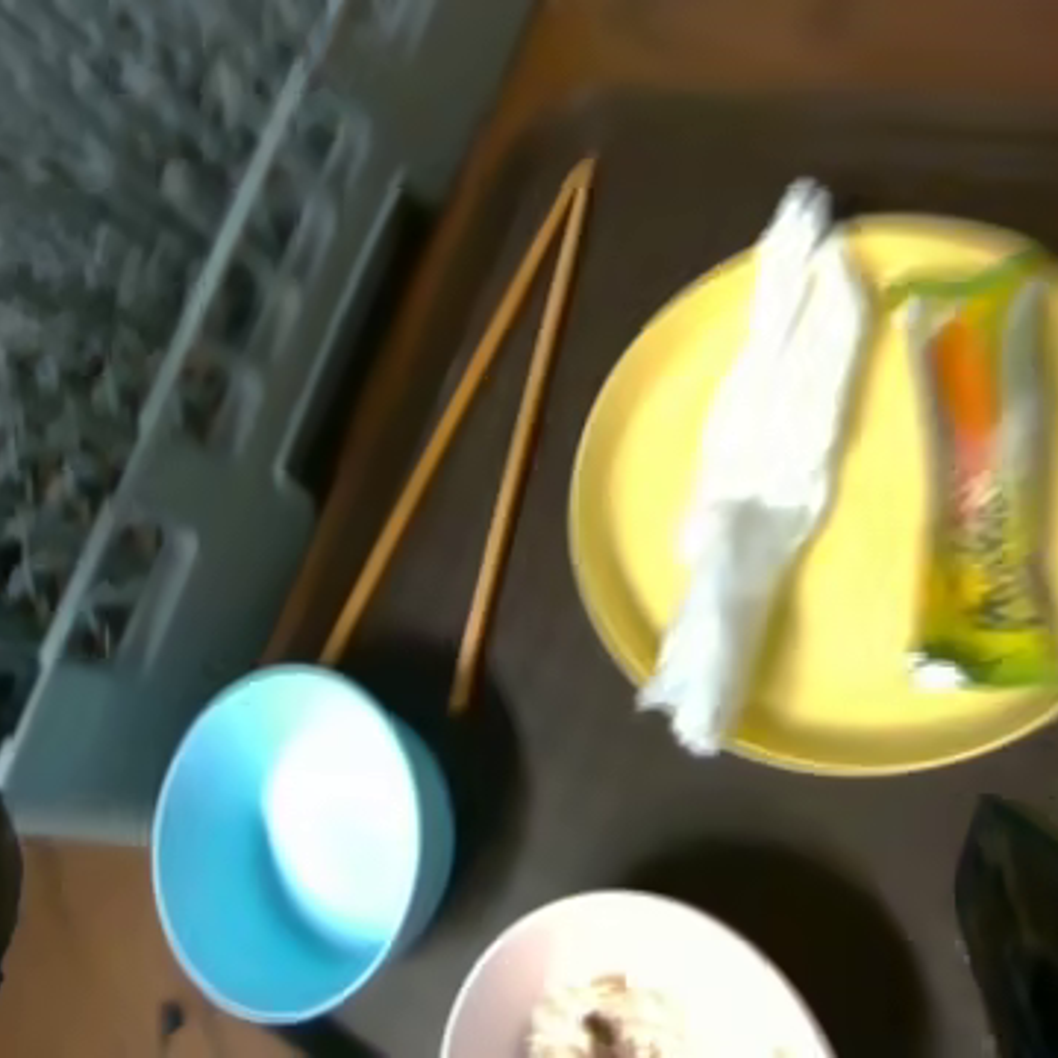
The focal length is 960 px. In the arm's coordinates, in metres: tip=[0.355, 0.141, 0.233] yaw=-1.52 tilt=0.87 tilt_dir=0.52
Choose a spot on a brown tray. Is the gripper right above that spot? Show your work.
Brown tray: pixel (815, 856)
Going straight down, the gripper lands at: (840, 853)
Offset right in the image ~ -0.007 m
Offset up in the image ~ -0.001 m
Image right, in the arm's axes = (cos(yaw), sin(yaw)) = (cos(-1.52), sin(-1.52)) = (0.051, -0.999)
Image up, in the arm's axes = (-sin(yaw), cos(yaw)) = (0.999, 0.051)
Move = offset right * image right + offset up * image up = -0.007 * (0.051, -0.999) + (-0.001) * (0.999, 0.051) = (-0.001, 0.007) m
New position = tip + move = (0.355, 0.141) + (-0.001, 0.007) = (0.354, 0.148) m
Length of the move = sqrt((-0.001)**2 + 0.007**2) = 0.007 m
Lined up (within 0.02 m)? 0.007 < 0.02, so yes
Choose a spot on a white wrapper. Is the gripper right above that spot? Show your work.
White wrapper: pixel (774, 415)
Going straight down, the gripper lands at: (840, 853)
Offset right in the image ~ -0.005 m
Offset up in the image ~ 0.143 m
Image right, in the arm's axes = (cos(yaw), sin(yaw)) = (cos(-1.52), sin(-1.52)) = (0.051, -0.999)
Image up, in the arm's axes = (-sin(yaw), cos(yaw)) = (0.999, 0.051)
Move = offset right * image right + offset up * image up = -0.005 * (0.051, -0.999) + 0.143 * (0.999, 0.051) = (0.143, 0.012) m
New position = tip + move = (0.355, 0.141) + (0.143, 0.012) = (0.498, 0.153) m
Length of the move = sqrt(0.143**2 + 0.012**2) = 0.144 m
Lined up (within 0.02 m)? 0.144 >= 0.02, so no
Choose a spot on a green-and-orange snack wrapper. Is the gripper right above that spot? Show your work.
Green-and-orange snack wrapper: pixel (971, 312)
Going straight down, the gripper lands at: (840, 853)
Offset right in the image ~ 0.059 m
Offset up in the image ~ 0.163 m
Image right, in the arm's axes = (cos(yaw), sin(yaw)) = (cos(-1.52), sin(-1.52)) = (0.051, -0.999)
Image up, in the arm's axes = (-sin(yaw), cos(yaw)) = (0.999, 0.051)
Move = offset right * image right + offset up * image up = 0.059 * (0.051, -0.999) + 0.163 * (0.999, 0.051) = (0.166, -0.051) m
New position = tip + move = (0.355, 0.141) + (0.166, -0.051) = (0.521, 0.090) m
Length of the move = sqrt(0.166**2 + (-0.051)**2) = 0.174 m
Lined up (within 0.02 m)? 0.174 >= 0.02, so no
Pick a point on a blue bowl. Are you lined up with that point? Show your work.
Blue bowl: pixel (304, 806)
Going straight down, the gripper lands at: (840, 853)
Offset right in the image ~ -0.203 m
Offset up in the image ~ 0.015 m
Image right, in the arm's axes = (cos(yaw), sin(yaw)) = (cos(-1.52), sin(-1.52)) = (0.051, -0.999)
Image up, in the arm's axes = (-sin(yaw), cos(yaw)) = (0.999, 0.051)
Move = offset right * image right + offset up * image up = -0.203 * (0.051, -0.999) + 0.015 * (0.999, 0.051) = (0.005, 0.204) m
New position = tip + move = (0.355, 0.141) + (0.005, 0.204) = (0.360, 0.345) m
Length of the move = sqrt(0.005**2 + 0.204**2) = 0.204 m
Lined up (within 0.02 m)? 0.204 >= 0.02, so no
